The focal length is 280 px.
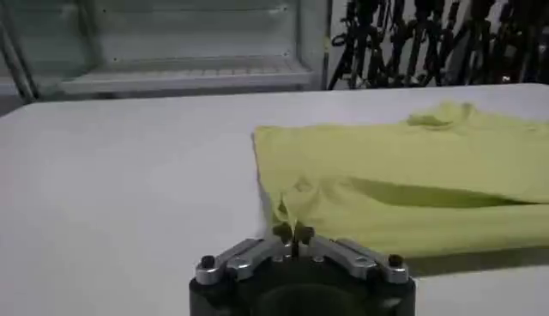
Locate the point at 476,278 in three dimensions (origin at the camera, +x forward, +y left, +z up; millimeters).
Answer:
(212, -152, -88)

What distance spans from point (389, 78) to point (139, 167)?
1.168 metres

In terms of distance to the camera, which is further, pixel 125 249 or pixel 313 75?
pixel 313 75

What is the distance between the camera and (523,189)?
12.27 inches

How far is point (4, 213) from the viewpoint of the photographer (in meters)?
0.280

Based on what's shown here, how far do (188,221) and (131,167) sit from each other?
0.141 meters

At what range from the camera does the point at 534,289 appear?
0.204m

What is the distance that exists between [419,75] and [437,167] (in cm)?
124.7

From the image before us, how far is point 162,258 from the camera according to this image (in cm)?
23.0

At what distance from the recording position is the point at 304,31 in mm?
1142

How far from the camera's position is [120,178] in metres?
0.337

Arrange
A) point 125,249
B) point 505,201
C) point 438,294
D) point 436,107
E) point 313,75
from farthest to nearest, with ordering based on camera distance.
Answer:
point 313,75
point 436,107
point 505,201
point 125,249
point 438,294

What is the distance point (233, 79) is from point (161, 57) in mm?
512

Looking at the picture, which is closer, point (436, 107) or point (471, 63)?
point (436, 107)

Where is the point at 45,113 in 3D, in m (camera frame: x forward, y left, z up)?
(0.529, 0.433, 0.090)

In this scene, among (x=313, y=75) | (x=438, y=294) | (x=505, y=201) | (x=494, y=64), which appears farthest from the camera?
(x=494, y=64)

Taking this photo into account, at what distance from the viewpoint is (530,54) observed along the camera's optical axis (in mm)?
1247

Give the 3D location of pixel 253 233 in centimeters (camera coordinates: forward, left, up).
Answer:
(25.5, 2.0, -6.4)

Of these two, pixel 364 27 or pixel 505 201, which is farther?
pixel 364 27

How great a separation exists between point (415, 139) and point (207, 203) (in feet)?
0.989

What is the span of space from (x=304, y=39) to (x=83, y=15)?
0.930m

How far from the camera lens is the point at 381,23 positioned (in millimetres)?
1036

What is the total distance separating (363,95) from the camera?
62.0 cm
